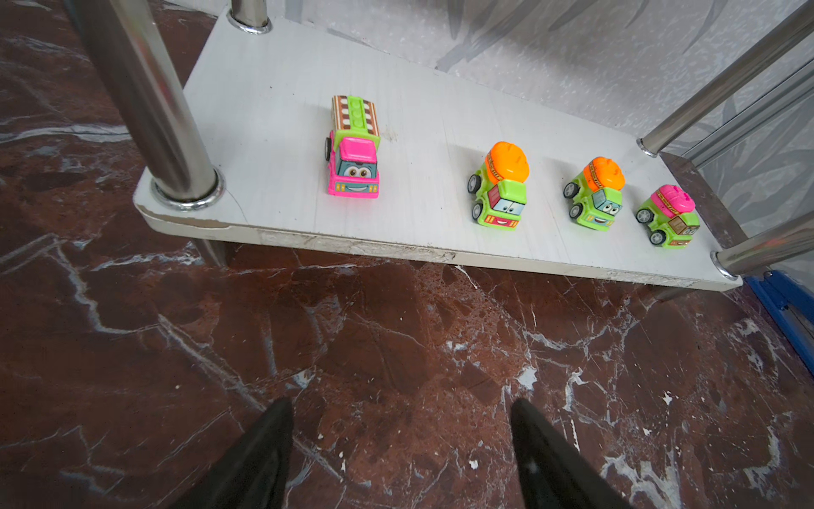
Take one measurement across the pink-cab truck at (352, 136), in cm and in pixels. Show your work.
True span ≈ 5.5 cm
Edges: (351, 197), (353, 96)
Span in the image = sqrt((353 - 351)^2 + (197 - 96)^2) = 101 px
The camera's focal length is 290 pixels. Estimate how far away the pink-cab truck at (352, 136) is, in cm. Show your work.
Distance = focal length * true span / span in the image = 290 * 5.5 / 101 = 15.8 cm
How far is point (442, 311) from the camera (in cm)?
23.5
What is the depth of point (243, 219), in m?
0.15
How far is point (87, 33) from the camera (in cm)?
8.1
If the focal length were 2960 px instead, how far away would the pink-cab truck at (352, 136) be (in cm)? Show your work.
Distance = focal length * true span / span in the image = 2960 * 5.5 / 101 = 161.2 cm
